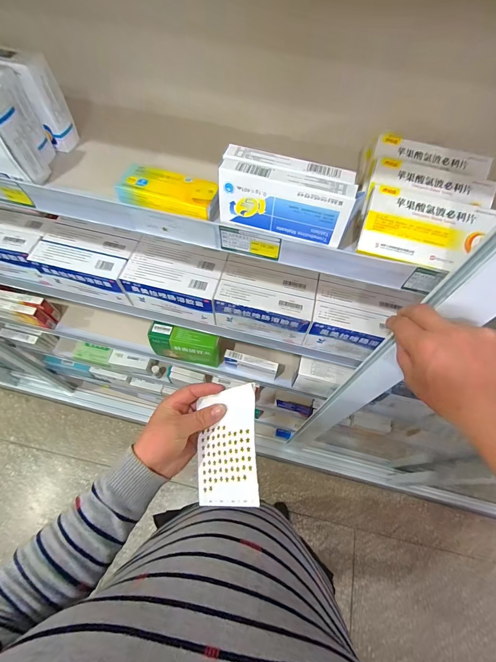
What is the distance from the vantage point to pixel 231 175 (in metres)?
0.286

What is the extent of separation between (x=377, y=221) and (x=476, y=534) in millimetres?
1665

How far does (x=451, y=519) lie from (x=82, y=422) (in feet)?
5.841

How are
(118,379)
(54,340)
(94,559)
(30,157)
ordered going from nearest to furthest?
1. (94,559)
2. (30,157)
3. (54,340)
4. (118,379)

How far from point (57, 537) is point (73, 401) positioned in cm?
122.9

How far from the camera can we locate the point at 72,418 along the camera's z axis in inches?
55.21

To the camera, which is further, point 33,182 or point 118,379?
point 118,379

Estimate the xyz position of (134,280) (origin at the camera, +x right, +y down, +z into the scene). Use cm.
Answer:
(-17.8, -7.9, 47.3)

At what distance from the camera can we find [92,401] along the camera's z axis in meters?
1.401

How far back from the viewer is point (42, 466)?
1291 mm

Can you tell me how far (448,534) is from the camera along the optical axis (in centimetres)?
128.0

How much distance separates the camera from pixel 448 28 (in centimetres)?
33.6

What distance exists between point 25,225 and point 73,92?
9.07 inches

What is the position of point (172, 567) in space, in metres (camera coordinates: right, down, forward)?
(-0.071, 0.222, 0.270)

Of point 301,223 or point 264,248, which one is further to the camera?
point 264,248

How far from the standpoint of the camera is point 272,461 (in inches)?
52.79

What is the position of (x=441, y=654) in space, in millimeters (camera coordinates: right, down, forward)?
(764, 1275, 1092)

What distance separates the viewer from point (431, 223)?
0.985 ft

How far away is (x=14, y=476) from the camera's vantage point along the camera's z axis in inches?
50.06

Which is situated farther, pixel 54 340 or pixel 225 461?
pixel 54 340

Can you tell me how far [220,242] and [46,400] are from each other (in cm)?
149.6

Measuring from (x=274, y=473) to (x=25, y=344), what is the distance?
109.9 centimetres

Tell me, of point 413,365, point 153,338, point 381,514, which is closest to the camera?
point 413,365
